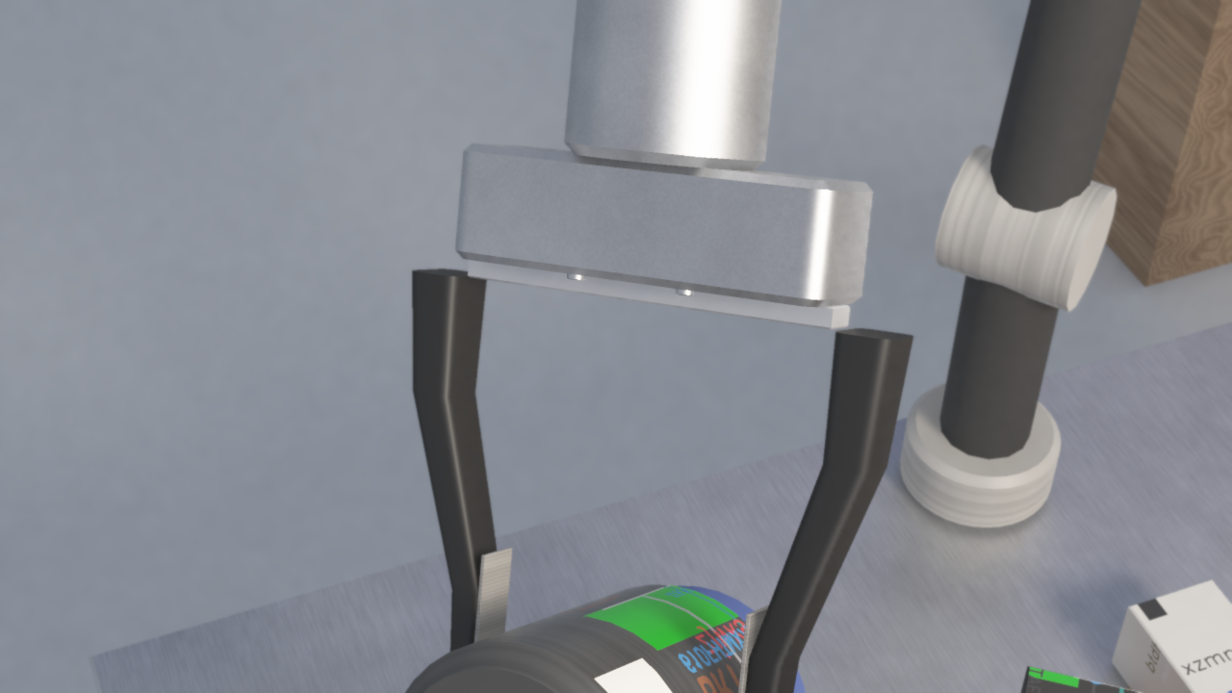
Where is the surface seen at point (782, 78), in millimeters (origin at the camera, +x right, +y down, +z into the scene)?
(209, -335, 2466)

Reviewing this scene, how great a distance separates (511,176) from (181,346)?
1606 mm

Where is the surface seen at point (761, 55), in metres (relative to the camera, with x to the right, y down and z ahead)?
(0.039, -0.078, 0.528)

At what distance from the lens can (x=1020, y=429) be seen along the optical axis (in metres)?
0.923

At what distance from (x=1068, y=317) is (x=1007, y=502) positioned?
126.4cm

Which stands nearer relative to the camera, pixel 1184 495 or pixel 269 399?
pixel 1184 495

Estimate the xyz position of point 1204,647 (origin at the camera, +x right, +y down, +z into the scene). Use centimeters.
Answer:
(25.2, 12.9, 84.3)

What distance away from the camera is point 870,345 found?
51.0 centimetres

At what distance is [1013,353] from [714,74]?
0.402 m

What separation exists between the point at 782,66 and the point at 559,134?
0.313 metres

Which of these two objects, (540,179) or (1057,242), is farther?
(1057,242)

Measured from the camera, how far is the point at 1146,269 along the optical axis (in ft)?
7.121

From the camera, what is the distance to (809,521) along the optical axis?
52.3 cm

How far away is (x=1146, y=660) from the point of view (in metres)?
0.856

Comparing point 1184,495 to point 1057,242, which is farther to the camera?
point 1184,495

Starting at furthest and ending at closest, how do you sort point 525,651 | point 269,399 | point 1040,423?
point 269,399, point 1040,423, point 525,651

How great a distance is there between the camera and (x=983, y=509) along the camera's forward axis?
3.057 feet

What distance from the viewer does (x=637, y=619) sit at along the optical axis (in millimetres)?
556

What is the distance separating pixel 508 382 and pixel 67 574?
1.593ft

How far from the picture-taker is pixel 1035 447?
936 millimetres

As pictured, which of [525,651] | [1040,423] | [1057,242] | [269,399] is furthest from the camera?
[269,399]

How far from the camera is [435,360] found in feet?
1.890

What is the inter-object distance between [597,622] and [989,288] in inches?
14.73
